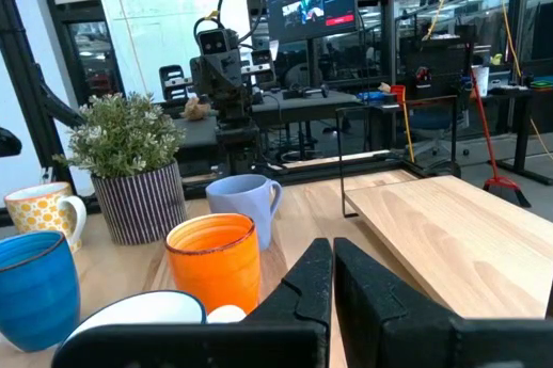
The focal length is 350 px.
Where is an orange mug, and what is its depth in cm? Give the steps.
Pixel: (228, 270)
Endpoints: (171, 267), (258, 262)
Span in pixels = sqrt((258 - 171)^2 + (267 - 262)^2) = 87 px
True span: about 8.0 cm
Depth = focal length * true span / span in pixels = 350 * 8.0 / 87 = 32.2 cm
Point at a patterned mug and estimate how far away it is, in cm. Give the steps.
Pixel: (44, 208)
Endpoints: (9, 195), (85, 223)
Span in pixels = sqrt((85 - 9)^2 + (223 - 195)^2) = 81 px
True span: about 11.5 cm
Depth = focal length * true span / span in pixels = 350 * 11.5 / 81 = 49.7 cm
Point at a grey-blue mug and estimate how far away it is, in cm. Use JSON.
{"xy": [232, 201], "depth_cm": 45.3}
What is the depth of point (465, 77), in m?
2.23
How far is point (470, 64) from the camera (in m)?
2.17
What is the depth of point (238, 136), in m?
0.70
